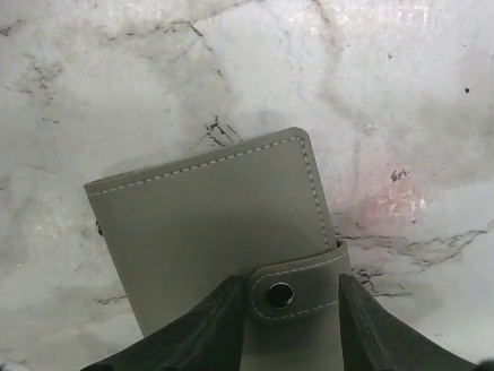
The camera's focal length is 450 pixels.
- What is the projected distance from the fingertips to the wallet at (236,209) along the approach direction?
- 20 mm
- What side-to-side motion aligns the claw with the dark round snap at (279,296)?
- 4 mm left
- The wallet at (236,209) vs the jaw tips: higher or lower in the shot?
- higher
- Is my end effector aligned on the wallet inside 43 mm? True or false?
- true
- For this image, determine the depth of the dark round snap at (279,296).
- 154 mm
